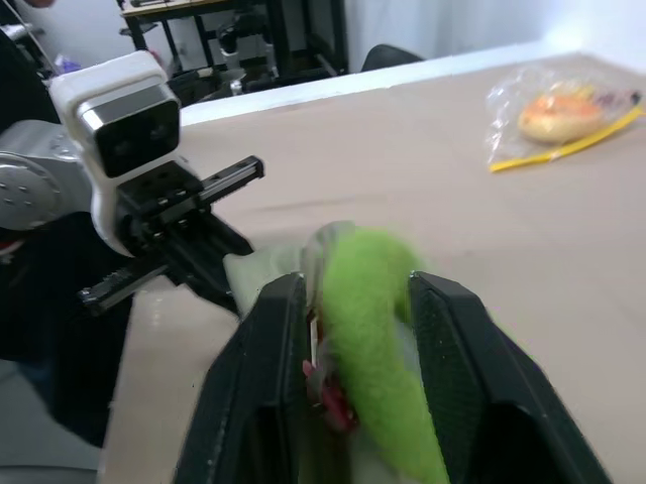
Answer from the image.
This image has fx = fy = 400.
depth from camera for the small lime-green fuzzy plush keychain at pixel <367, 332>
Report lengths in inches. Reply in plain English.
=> It's about 4.3 inches away.
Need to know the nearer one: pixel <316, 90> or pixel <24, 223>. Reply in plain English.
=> That's pixel <24, 223>.
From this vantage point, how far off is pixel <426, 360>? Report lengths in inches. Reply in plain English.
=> 3.4 inches.
